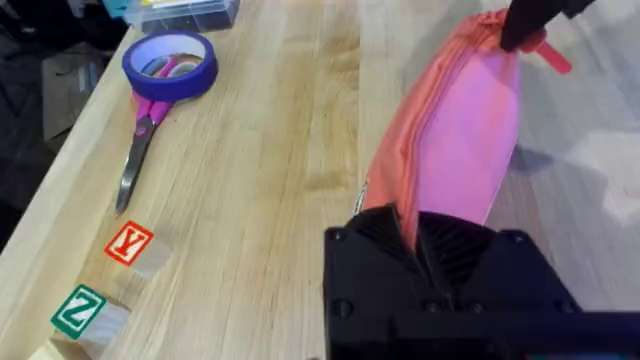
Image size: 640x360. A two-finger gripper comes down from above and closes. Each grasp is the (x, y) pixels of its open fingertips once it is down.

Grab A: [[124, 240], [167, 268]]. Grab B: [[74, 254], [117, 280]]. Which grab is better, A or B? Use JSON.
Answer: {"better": "A", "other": "slips"}

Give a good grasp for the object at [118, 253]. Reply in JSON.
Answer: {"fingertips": [[121, 277], [165, 230]]}

